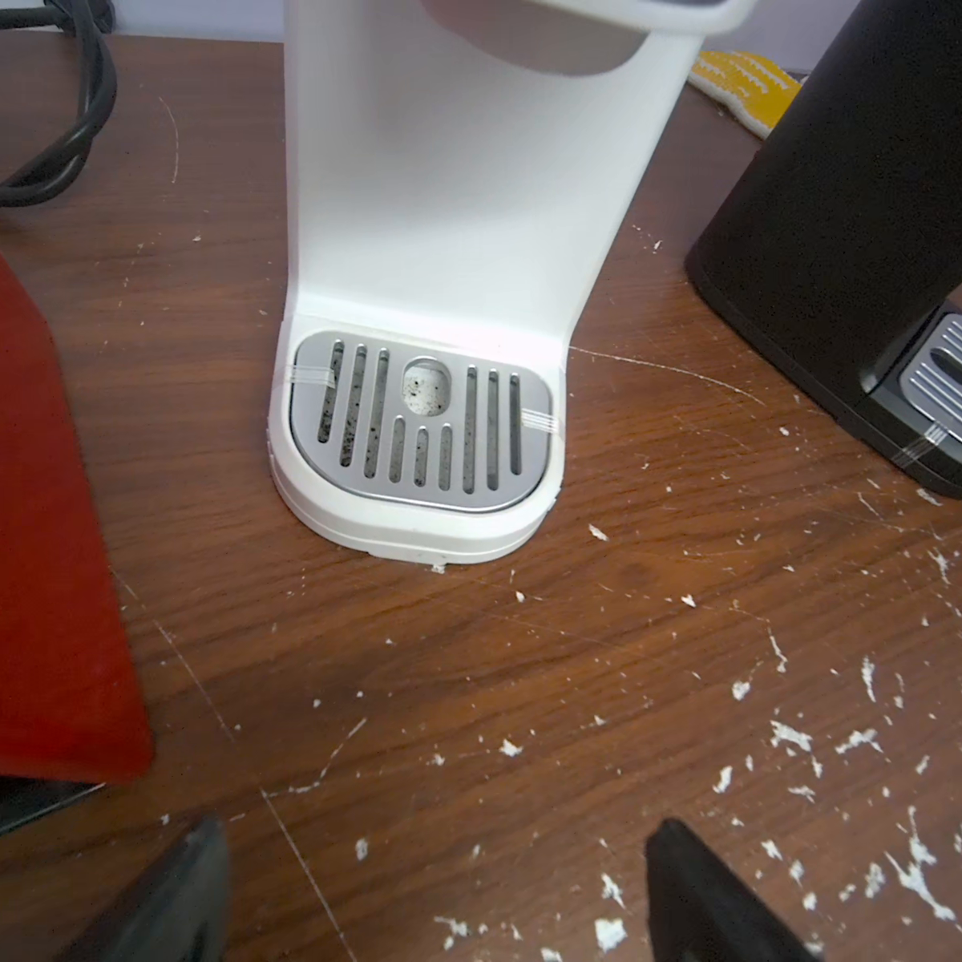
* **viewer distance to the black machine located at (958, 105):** 8 in
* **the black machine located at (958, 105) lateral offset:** 8 in to the right
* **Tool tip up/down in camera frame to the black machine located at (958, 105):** Up
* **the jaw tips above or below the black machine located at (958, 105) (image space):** Below
